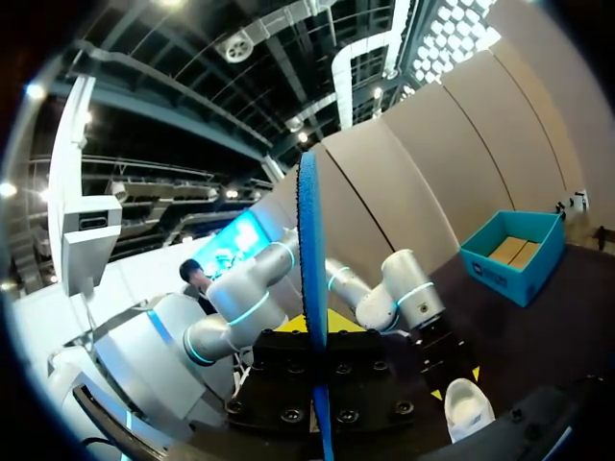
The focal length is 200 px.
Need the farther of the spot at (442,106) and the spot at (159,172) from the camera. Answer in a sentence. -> Out of the spot at (442,106) and the spot at (159,172), the one further from the camera is the spot at (159,172).
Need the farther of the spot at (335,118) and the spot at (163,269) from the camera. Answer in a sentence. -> Out of the spot at (335,118) and the spot at (163,269), the one further from the camera is the spot at (335,118).
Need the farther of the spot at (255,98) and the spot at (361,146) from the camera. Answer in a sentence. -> Out of the spot at (255,98) and the spot at (361,146), the one further from the camera is the spot at (255,98).
